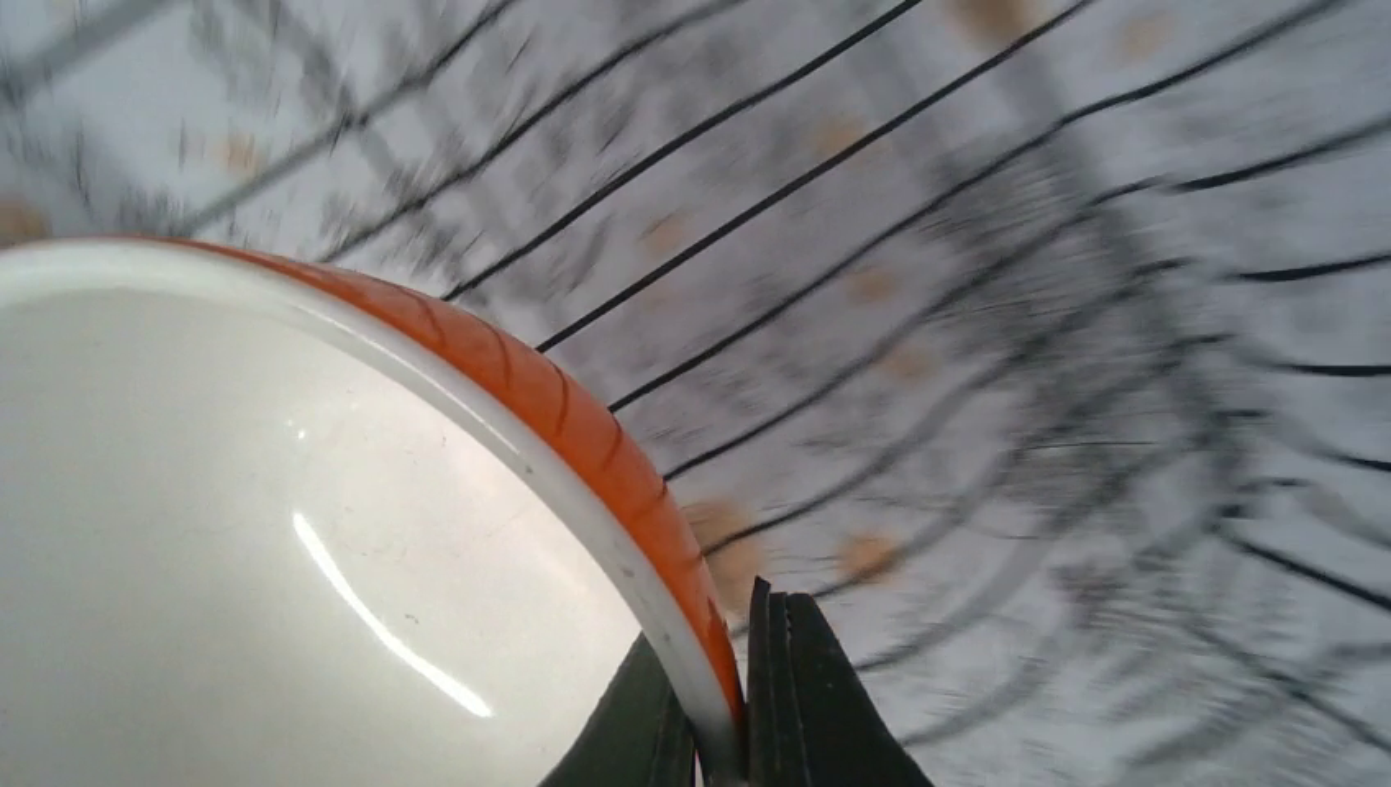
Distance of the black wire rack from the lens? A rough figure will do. 0.24 m
